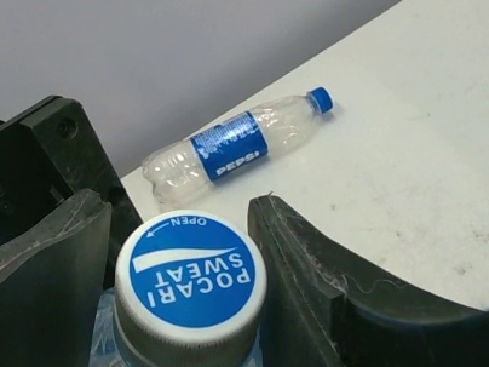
> If I drew a straight line from the label at pixel column 229, row 145 to the bottle at pixel column 276, row 125, how long would it be?
[A] 68mm [B] 136mm [C] 272mm
[A]
> I'm curious how long the label at pixel column 229, row 145 is.
[A] 46mm [B] 76mm
[B]
> Does the label at pixel column 229, row 145 fit in 70mm of space side to side?
[A] No [B] Yes
[B]
> What is the length of the bottle at pixel column 276, row 125 at its widest or tallest, whichever is longer?
[A] 110mm [B] 51mm [C] 23mm [D] 239mm
[D]
> Grasp planning: width of the bottle at pixel column 276, row 125?
[A] 30mm [B] 99mm [C] 54mm [D] 16mm
[C]
